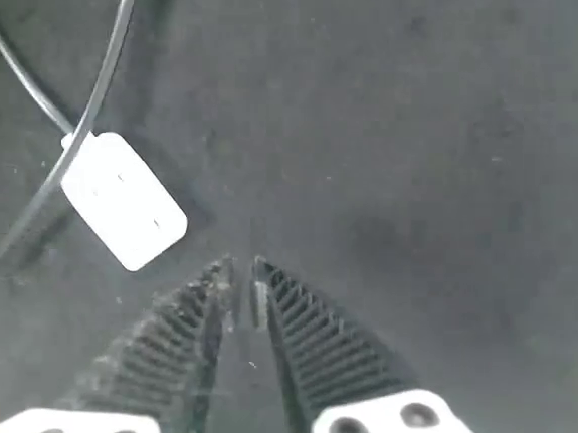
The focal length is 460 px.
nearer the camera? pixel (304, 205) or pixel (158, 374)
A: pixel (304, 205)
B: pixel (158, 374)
B: pixel (158, 374)
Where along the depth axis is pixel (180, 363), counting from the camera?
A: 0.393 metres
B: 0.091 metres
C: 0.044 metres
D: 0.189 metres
B: 0.091 metres
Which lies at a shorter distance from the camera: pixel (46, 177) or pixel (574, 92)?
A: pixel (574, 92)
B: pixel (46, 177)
B: pixel (46, 177)
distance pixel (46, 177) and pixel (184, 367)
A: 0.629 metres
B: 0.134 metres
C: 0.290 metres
B: 0.134 metres
